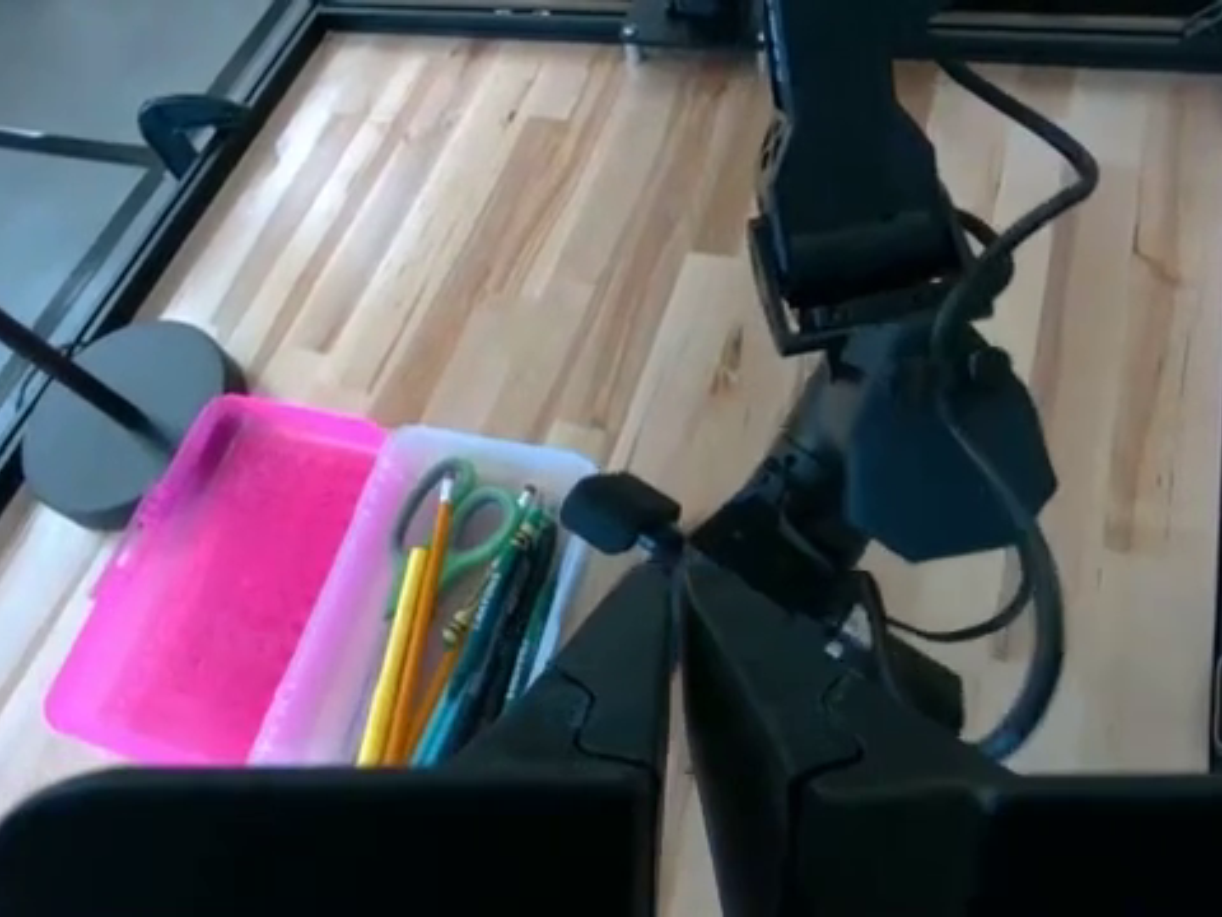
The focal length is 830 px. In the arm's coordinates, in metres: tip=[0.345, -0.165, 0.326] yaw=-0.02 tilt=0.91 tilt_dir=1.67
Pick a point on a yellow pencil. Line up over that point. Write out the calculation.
Yellow pencil: at (411, 571)
Where the gripper would land: (728, 866)
Error right in the picture ≈ -0.170 m
Error up in the picture ≈ 0.155 m
Picture right, in the arm's axes = (cos(yaw), sin(yaw)) = (cos(-0.02), sin(-0.02)) = (1.000, -0.020)
Picture up, in the arm's axes = (-sin(yaw), cos(yaw)) = (0.020, 1.000)
Move = error right × picture right + error up × picture up = -0.170 × (1.000, -0.020) + 0.155 × (0.020, 1.000) = (-0.167, 0.158) m
New position = tip + move = (0.345, -0.165) + (-0.167, 0.158) = (0.178, -0.007) m
Length of the move = √((-0.167)² + 0.158²) = 0.230 m
Lined up already (within 0.02 m)? 0.230 ≥ 0.02, so no
